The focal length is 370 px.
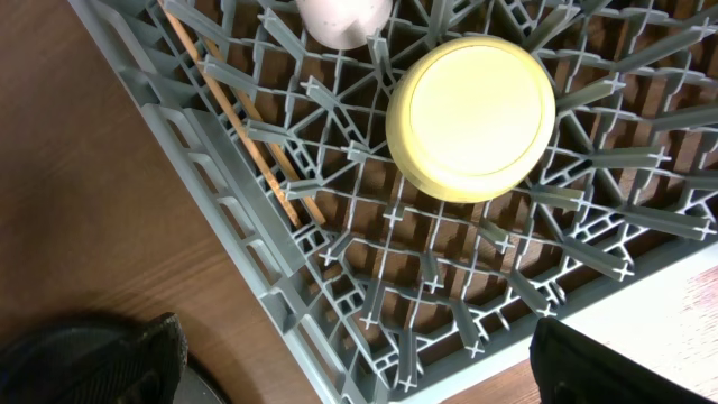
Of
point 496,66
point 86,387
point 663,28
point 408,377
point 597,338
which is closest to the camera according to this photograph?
point 86,387

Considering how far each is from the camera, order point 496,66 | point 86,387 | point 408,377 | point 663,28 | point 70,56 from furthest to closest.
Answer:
point 70,56 > point 663,28 > point 408,377 > point 496,66 > point 86,387

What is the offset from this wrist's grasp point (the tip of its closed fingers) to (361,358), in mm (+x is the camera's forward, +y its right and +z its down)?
(256, 6, 117)

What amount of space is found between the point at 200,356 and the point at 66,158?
0.255 m

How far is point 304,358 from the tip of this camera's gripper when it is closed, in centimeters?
18.4

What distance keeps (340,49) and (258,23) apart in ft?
0.299

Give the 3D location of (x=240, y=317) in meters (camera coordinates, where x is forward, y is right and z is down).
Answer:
(0.373, -0.118, 0.119)

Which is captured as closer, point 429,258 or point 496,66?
point 496,66

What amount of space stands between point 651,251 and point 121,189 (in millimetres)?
508

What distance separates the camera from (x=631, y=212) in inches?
11.31

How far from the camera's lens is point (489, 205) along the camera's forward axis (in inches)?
12.81

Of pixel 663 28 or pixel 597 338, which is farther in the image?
pixel 597 338

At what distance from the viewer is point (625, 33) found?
0.294 meters

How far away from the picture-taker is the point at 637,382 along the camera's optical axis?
0.202 feet

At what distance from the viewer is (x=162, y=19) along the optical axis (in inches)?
13.56

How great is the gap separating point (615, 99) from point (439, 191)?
167 mm

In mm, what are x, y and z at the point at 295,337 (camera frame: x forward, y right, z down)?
(258, -43, 97)

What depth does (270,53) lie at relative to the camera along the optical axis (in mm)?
339

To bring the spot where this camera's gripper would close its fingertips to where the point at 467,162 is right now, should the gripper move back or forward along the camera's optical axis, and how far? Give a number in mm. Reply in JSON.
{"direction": "forward", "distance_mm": 139}

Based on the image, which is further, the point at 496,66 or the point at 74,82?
the point at 74,82

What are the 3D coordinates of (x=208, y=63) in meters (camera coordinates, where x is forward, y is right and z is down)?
(0.253, -0.103, -0.096)

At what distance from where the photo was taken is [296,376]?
0.371m

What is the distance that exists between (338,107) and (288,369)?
0.872 feet

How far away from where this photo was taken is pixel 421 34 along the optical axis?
1.021 feet

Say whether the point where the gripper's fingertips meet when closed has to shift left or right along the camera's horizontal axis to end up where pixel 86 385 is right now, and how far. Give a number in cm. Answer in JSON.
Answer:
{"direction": "left", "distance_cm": 4.6}

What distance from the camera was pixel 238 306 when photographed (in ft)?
1.222

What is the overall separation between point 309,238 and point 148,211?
179 mm
